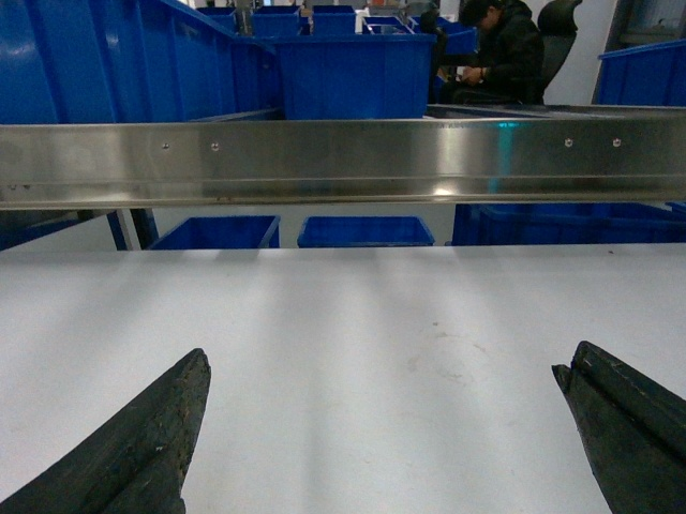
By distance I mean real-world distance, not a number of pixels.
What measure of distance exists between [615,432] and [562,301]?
446 millimetres

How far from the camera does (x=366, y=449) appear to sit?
1.068ft

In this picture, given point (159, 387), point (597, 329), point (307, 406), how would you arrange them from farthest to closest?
point (597, 329)
point (307, 406)
point (159, 387)

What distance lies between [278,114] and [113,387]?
722mm

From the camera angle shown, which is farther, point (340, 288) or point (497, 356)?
point (340, 288)

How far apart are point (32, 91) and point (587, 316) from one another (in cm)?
65.6

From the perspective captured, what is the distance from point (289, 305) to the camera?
1.604 ft

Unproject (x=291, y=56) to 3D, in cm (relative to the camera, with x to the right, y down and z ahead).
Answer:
(-12.9, -44.1, 90.0)

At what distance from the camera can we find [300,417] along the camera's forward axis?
1.157ft

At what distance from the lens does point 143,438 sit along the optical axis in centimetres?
7.2

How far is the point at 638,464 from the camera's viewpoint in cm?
8.2

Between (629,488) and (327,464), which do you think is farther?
(327,464)

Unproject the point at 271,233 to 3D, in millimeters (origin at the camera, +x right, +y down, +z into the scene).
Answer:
(-252, -107, 1350)

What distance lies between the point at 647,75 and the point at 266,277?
1.130 metres

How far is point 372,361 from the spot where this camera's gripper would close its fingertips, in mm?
315

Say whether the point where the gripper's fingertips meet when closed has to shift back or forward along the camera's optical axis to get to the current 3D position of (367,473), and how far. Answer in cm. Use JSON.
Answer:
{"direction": "forward", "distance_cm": 20.8}

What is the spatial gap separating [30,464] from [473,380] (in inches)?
13.79

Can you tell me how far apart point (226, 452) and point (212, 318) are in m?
0.178

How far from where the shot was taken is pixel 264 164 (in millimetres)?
506

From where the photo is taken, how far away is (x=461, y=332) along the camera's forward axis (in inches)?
17.52

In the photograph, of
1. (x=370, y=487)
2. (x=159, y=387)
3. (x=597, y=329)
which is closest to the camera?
(x=159, y=387)

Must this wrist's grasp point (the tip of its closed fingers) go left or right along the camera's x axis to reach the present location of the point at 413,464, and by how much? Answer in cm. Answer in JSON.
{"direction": "right", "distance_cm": 3.4}

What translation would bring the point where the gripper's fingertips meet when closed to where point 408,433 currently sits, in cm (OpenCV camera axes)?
(3.4, 10.5, 23.8)

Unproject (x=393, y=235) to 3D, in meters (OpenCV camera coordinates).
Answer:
(0.142, -0.118, 1.536)

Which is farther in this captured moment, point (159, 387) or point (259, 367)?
point (259, 367)

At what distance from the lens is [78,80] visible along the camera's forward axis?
0.477 metres

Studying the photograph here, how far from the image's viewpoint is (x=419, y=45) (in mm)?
898
